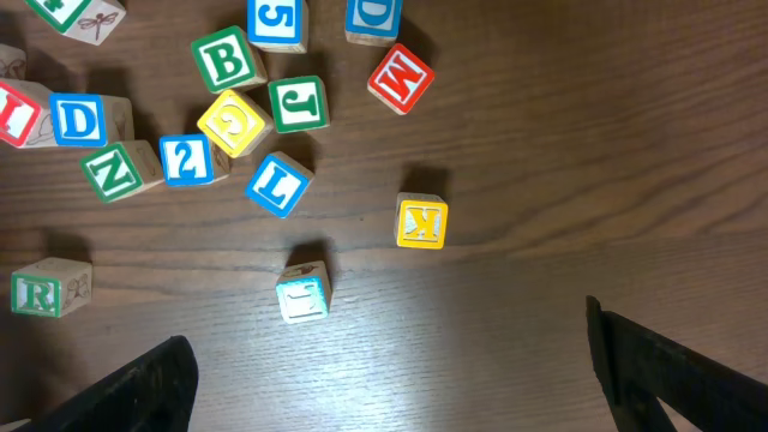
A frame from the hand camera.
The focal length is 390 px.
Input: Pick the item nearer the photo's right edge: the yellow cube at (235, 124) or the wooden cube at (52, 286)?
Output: the yellow cube
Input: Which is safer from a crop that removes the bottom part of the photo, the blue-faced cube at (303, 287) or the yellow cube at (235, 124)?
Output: the yellow cube
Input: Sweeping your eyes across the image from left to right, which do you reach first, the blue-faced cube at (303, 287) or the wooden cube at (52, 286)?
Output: the wooden cube
